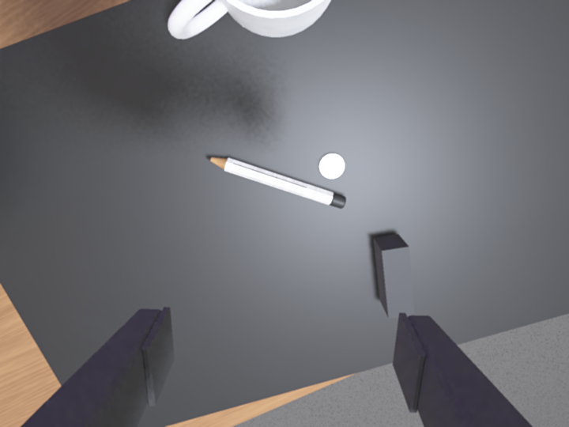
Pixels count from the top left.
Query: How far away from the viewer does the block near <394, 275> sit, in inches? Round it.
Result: ~12 in.
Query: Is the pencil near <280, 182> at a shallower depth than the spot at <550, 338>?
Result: Yes.
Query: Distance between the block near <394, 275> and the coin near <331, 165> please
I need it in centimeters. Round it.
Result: ~10 cm.
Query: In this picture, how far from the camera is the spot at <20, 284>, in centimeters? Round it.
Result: ~35 cm.
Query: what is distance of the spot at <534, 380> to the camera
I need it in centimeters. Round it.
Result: ~153 cm.
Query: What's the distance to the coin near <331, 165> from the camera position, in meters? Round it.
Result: ~0.32 m.
